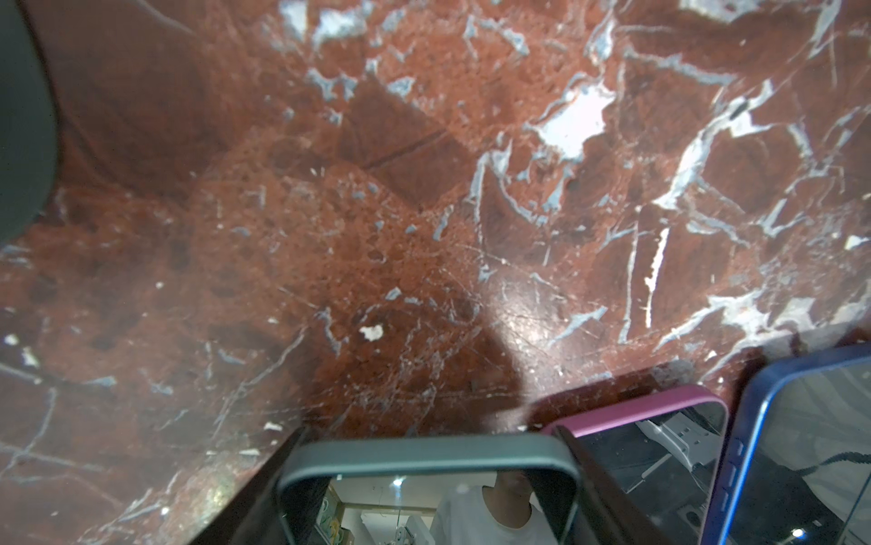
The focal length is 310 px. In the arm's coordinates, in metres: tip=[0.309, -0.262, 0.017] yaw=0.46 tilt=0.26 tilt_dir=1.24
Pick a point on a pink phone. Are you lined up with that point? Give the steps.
Pink phone: at (632, 411)
Going straight down, the gripper lands at: (429, 424)
Offset right in the image ≈ 0.068 m
Offset up in the image ≈ 0.003 m
Image right, in the arm's axes = (cos(yaw), sin(yaw)) = (cos(0.46), sin(0.46)) = (0.896, 0.444)
Image up, in the arm's axes = (-sin(yaw), cos(yaw)) = (-0.444, 0.896)
Move = offset right × image right + offset up × image up = 0.068 × (0.896, 0.444) + 0.003 × (-0.444, 0.896) = (0.060, 0.033) m
Target = tip + move = (0.309, -0.262) + (0.060, 0.033) = (0.369, -0.229) m
Distance to move = √(0.060² + 0.033²) = 0.068 m
Lined up (within 0.02 m)? 0.068 ≥ 0.02, so no
